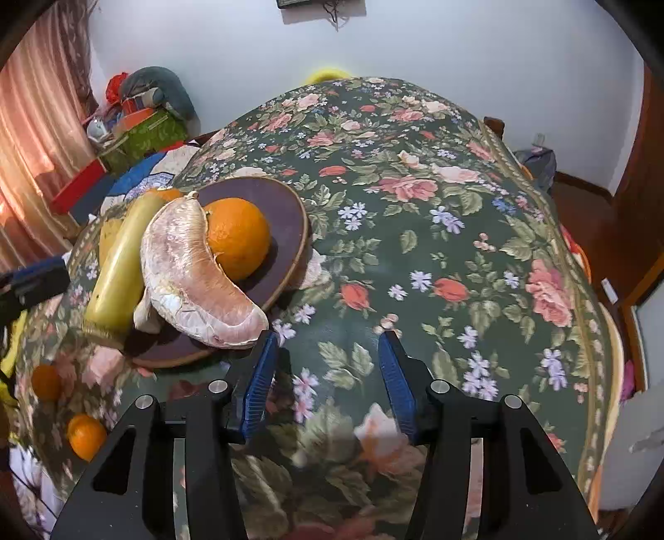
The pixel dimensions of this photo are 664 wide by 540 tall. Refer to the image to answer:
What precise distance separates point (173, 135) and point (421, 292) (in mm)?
1760

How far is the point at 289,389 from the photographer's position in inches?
4.72

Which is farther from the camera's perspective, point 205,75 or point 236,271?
point 205,75

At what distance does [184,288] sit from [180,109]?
1.675m

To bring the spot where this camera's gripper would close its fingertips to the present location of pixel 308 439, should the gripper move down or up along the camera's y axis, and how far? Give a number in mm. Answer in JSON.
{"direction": "down", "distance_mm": 40}

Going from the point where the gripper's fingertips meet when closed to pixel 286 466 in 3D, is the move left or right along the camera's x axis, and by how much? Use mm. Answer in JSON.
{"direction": "left", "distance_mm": 19}

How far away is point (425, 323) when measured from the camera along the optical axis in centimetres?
13.3

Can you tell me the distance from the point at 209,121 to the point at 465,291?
1.763 meters

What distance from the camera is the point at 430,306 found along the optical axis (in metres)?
0.141

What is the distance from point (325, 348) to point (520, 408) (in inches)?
3.83

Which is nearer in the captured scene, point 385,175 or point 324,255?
point 324,255

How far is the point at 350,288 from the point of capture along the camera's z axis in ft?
0.503

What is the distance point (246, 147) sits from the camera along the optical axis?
0.421 meters

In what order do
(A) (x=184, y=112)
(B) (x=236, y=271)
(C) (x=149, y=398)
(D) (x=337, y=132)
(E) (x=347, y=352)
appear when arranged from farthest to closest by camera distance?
(A) (x=184, y=112) → (D) (x=337, y=132) → (B) (x=236, y=271) → (E) (x=347, y=352) → (C) (x=149, y=398)

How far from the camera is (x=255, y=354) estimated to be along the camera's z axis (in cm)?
9.5

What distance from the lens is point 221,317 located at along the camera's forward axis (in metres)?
0.119

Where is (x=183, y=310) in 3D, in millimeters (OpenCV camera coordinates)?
(-71, 17, 114)

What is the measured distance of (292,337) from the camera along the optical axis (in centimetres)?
13.7

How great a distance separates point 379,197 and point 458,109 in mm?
382

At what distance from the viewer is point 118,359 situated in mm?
144

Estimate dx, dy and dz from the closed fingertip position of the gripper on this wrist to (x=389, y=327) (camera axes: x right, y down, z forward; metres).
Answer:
(0.034, -0.008, 0.004)

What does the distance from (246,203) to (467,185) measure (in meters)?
0.199

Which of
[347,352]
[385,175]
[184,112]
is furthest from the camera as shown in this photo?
[184,112]

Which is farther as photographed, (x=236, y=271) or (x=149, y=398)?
(x=236, y=271)

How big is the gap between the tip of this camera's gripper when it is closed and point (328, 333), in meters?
0.008

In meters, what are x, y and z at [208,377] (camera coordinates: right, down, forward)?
(-0.067, 0.059, 0.129)

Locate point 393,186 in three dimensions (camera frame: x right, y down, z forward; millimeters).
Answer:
(61, -80, 215)
